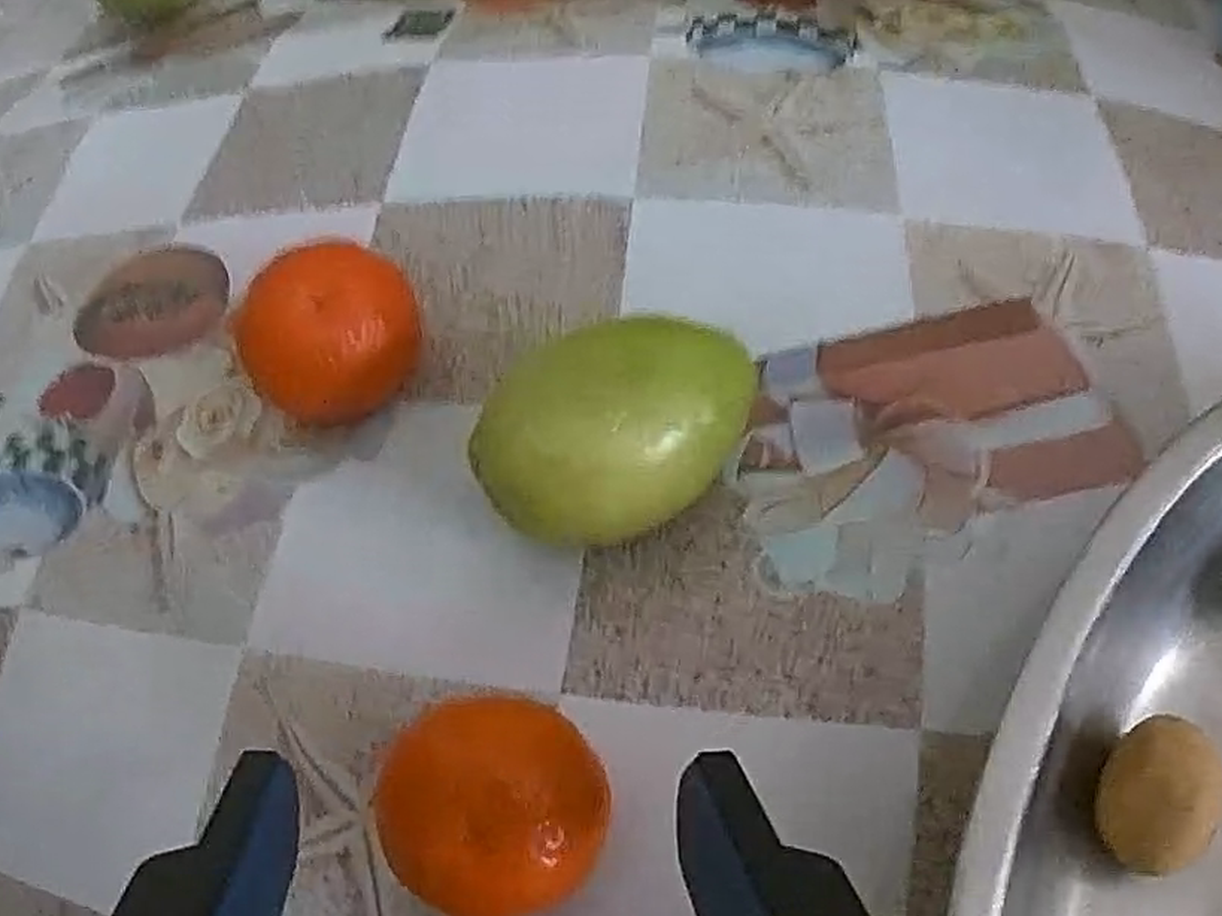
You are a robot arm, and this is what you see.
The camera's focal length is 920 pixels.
By my estimate, the green fruit at column 612, row 428 is 15.1 cm from the camera.
The longest measurement of the green fruit at column 612, row 428 is around 5.5 cm.
To fit around the green fruit at column 612, row 428, the fingers should spread 3.8 cm.
The real-world distance between the green fruit at column 612, row 428 and the silver tray at column 1157, row 470 is approximately 9.6 cm.
